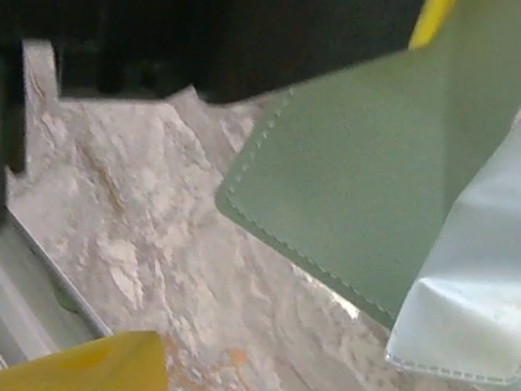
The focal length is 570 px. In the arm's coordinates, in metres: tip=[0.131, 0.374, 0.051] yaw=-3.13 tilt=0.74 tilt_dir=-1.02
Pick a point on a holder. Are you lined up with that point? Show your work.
Holder: pixel (353, 167)
Where the gripper would land if it went straight down: (381, 339)
Offset right in the image ≈ -0.014 m
Offset up in the image ≈ 0.035 m
Image right, in the arm's axes = (cos(yaw), sin(yaw)) = (cos(-3.13), sin(-3.13)) = (-1.000, -0.012)
Image up, in the arm's axes = (-sin(yaw), cos(yaw)) = (0.012, -1.000)
Move = offset right · image right + offset up · image up = -0.014 · (-1.000, -0.012) + 0.035 · (0.012, -1.000) = (0.014, -0.035) m
Target = tip + move = (0.131, 0.374) + (0.014, -0.035) = (0.145, 0.339) m
Distance to move = √(0.014² + (-0.035)²) = 0.038 m
Lined up (within 0.02 m)? 0.038 ≥ 0.02, so no
